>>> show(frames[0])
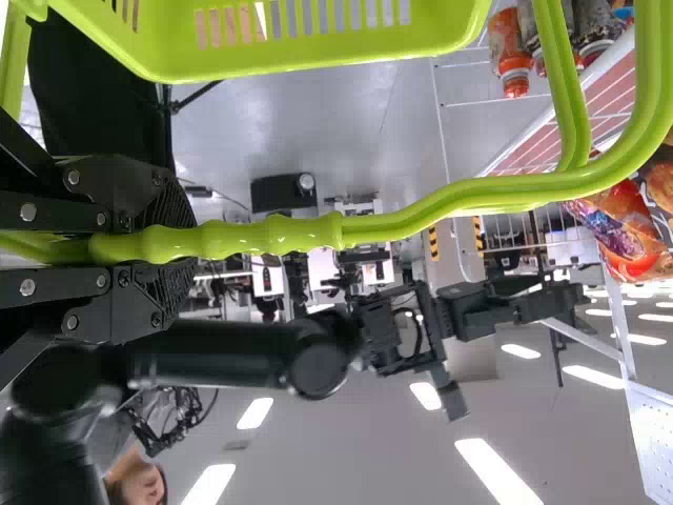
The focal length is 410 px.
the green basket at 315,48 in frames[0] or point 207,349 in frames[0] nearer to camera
The green basket at 315,48 in frames[0] is closest.
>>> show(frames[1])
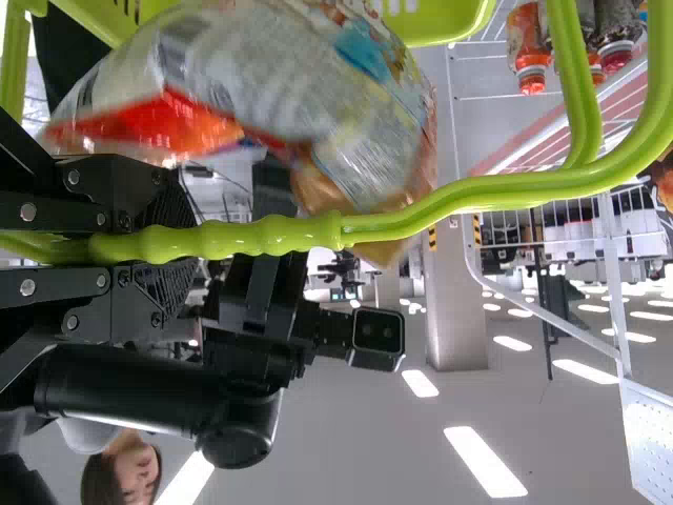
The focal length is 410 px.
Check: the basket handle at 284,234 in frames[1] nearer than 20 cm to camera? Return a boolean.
true
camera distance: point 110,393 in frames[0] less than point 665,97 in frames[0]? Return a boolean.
false
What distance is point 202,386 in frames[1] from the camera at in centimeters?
33 cm.
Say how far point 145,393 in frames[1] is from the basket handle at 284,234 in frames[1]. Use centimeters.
I get 26 cm.
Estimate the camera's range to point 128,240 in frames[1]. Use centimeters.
13 cm, roughly.
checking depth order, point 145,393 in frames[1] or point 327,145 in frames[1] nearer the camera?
It's point 327,145 in frames[1].
